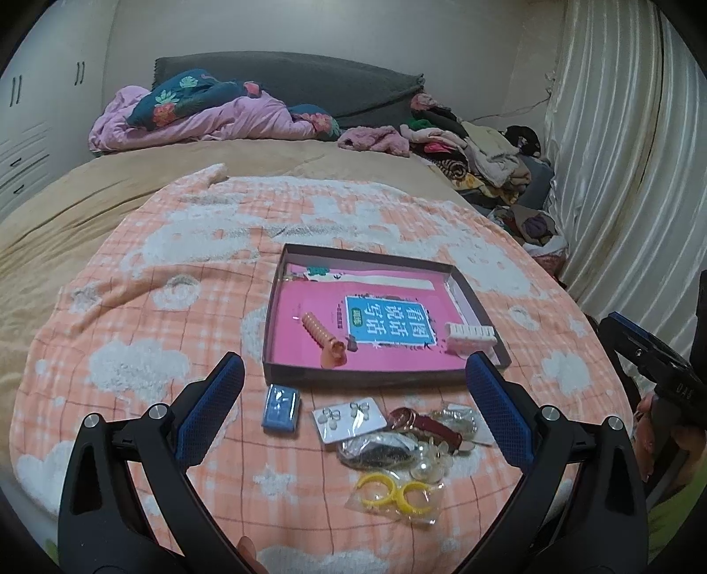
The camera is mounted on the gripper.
[request] Would you say the blanket at [176, 274] sits under 20 centimetres away from the camera? Reply YES or NO.
[reply] NO.
[request] Which one is more in the foreground, the shallow box at [271, 318] or the sky-blue label at [388, 323]?
[reply] shallow box
[request] What's the range from the camera to the maroon watch strap at [435, 425] in cm? Leave out the unit.
[reply] 24.0
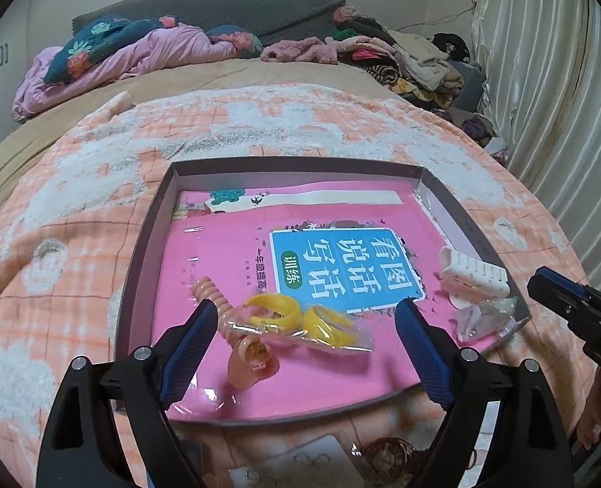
[request] Would you say the shallow box lid at [143, 256] sits under 10 centimetres away from the camera? Reply YES or NO.
[reply] NO.
[request] Which one is more in the foreground, the pink booklet at [232, 256] or the surface at [436, 358]?
[reply] surface at [436, 358]
[request] What's the range from the camera to the surface at [381, 205] in cm? Leave out the unit.
[reply] 27.4
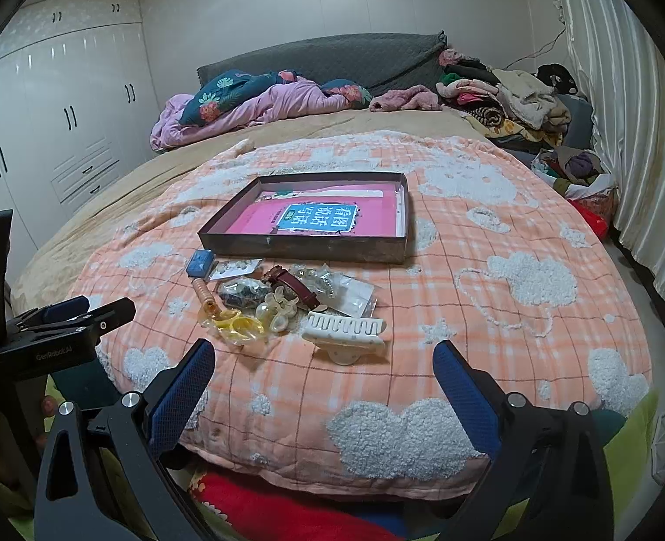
[request] Would you say the surface at [128, 274] sits under 30 centimetres away from the camera? Reply YES or NO.
[reply] NO.
[request] Which one is more in the foreground, the pink book at [323, 219] or the shallow dark box at [309, 239]?
[reply] shallow dark box
[request] What's the range from the camera to the orange checked blanket at [458, 243] in cm? Leave out the unit.
[reply] 34.3
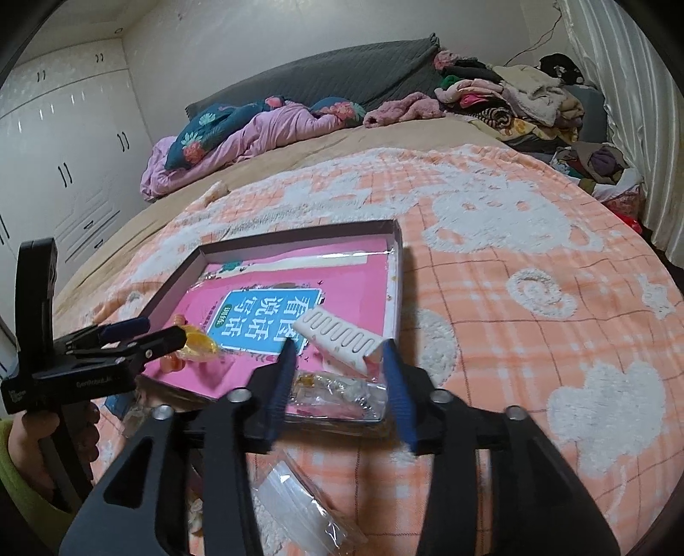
[request] Would you say the surface at [287, 465] sits under 9 centimetres away from the camera? Reply YES or NO.
[reply] NO.
[request] Which one is more in the foreground, the surface at [532, 300] or the orange-and-white checked blanket at [513, 265]?
[reply] surface at [532, 300]
[request] What's the range from the camera to the surface at [211, 170] in cm? Leave out the unit.
[reply] 131.7
